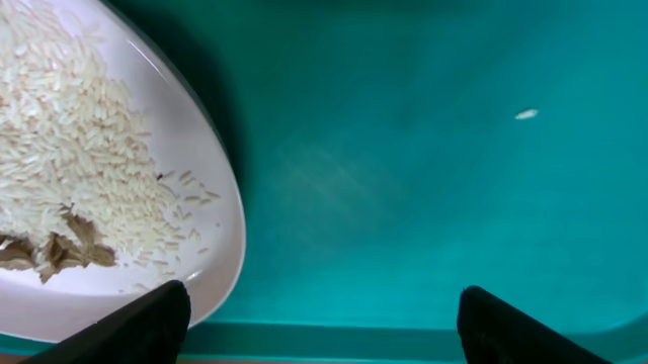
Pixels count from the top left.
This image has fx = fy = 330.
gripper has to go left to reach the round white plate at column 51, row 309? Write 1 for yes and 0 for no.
1
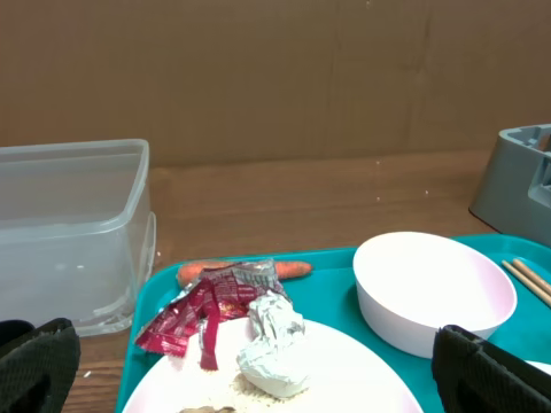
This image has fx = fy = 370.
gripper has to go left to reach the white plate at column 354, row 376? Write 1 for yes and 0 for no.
0
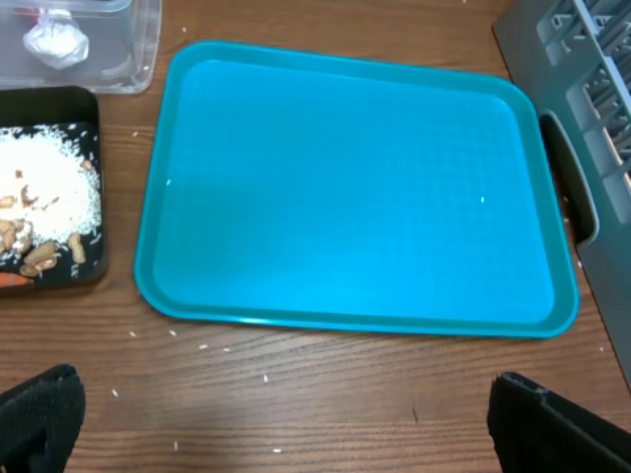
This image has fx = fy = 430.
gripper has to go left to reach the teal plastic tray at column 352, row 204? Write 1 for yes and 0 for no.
0
